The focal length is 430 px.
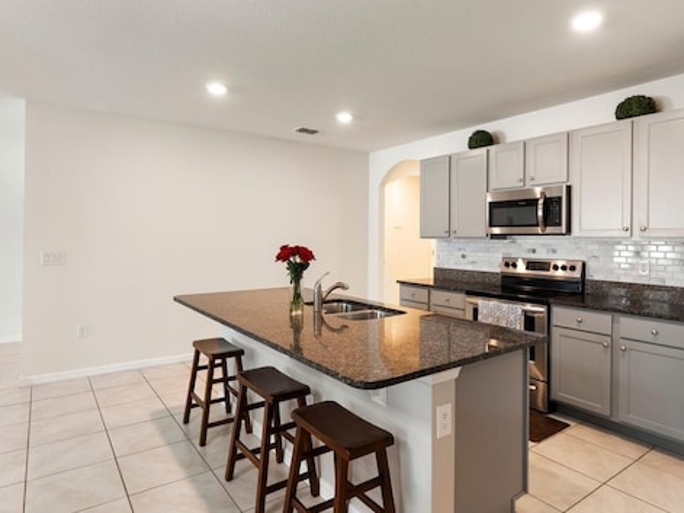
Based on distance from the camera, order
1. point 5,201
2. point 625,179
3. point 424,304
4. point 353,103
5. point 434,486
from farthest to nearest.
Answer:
point 5,201, point 424,304, point 353,103, point 625,179, point 434,486

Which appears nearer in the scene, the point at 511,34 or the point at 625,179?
the point at 511,34

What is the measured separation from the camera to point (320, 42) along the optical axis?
2.62 metres

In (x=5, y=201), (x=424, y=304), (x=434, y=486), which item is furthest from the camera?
(x=5, y=201)

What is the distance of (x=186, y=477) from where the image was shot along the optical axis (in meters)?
2.51

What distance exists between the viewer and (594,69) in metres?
3.01

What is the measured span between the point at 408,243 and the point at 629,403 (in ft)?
14.0

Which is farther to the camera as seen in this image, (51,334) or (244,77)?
(51,334)

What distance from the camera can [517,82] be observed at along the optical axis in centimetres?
328

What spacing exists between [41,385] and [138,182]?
6.83 ft

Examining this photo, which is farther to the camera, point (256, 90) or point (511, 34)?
point (256, 90)

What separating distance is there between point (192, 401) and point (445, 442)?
231cm

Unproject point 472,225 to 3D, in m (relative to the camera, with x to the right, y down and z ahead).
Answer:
(1.29, -0.31, 4.30)

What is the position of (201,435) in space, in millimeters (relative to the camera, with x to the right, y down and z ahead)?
(-930, 1173, 2895)

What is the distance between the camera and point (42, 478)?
97.2 inches

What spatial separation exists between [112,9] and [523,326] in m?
3.45

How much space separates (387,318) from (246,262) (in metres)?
2.94

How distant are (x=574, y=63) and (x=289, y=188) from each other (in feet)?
11.0

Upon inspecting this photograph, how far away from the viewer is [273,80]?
3255mm

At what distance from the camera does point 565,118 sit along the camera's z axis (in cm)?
379

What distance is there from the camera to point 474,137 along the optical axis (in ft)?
14.2

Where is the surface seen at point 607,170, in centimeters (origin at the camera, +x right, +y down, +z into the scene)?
(201, -65, 328)

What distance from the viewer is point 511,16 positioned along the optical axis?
2.31m
